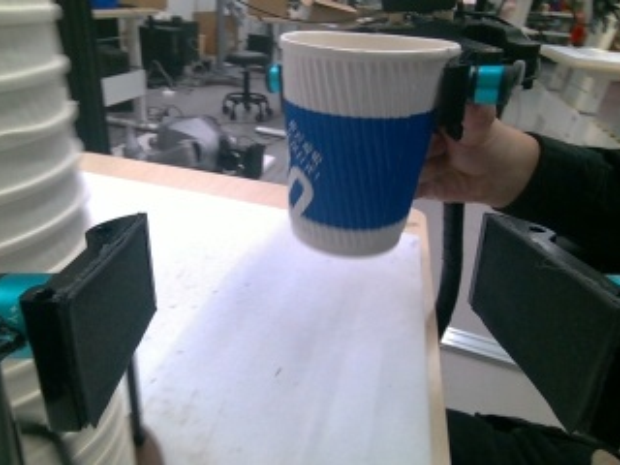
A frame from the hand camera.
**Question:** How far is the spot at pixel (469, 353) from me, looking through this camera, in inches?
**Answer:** Approximately 51.1 inches.

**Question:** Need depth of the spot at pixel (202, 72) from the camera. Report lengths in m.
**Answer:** I'd estimate 3.842 meters.

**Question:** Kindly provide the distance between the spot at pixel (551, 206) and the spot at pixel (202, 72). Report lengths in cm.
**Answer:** Best guess: 398.6 centimeters.

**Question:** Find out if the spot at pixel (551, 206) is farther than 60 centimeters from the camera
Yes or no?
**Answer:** No

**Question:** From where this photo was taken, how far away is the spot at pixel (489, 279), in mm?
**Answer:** Around 98 millimeters.

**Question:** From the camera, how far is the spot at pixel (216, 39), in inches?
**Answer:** 152.5 inches or so.

